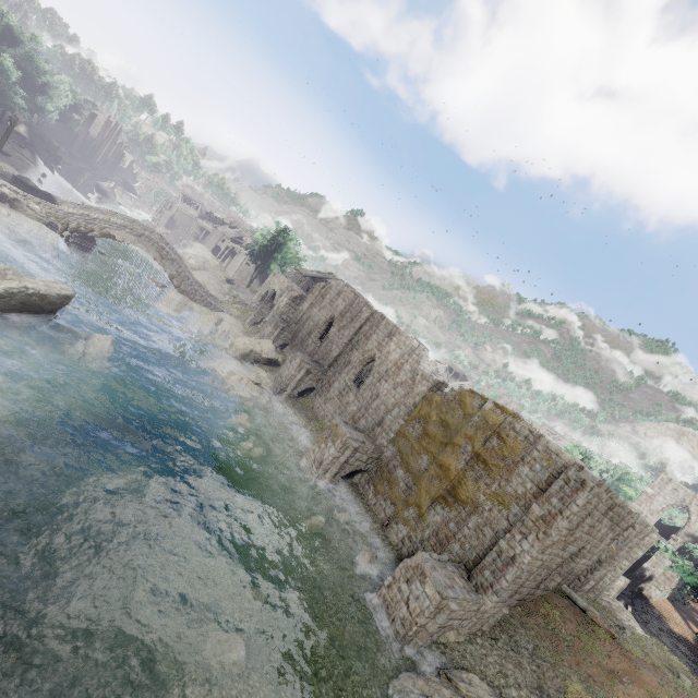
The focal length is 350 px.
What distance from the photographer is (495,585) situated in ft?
48.7

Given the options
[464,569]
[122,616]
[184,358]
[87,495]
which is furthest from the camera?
[184,358]

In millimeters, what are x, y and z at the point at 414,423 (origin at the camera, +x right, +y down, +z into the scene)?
(4106, 4649, 21719)

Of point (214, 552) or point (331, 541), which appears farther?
point (331, 541)

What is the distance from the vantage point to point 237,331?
122 feet

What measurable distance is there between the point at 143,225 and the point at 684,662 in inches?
2220

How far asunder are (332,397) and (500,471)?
47.5 ft

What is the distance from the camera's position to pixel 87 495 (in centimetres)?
1245

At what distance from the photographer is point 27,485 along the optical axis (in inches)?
449

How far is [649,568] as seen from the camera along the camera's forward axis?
29.8 meters

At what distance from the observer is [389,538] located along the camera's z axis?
63.0 feet

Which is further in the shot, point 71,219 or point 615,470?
point 615,470

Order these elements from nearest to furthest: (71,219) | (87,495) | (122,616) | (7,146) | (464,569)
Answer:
(122,616)
(87,495)
(464,569)
(71,219)
(7,146)

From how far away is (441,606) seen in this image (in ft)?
43.1

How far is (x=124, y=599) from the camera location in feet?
33.2

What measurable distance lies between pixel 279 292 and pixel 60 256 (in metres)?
20.9

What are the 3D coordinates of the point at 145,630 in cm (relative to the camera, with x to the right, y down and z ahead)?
(-564, 782, 968)

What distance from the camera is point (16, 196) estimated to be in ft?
86.5

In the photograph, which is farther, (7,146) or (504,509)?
(7,146)

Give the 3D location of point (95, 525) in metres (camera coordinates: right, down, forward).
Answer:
(-8.46, 5.88, 11.65)

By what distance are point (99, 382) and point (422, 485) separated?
18095 millimetres

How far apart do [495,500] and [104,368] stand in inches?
845

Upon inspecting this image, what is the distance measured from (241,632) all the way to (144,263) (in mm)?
43426
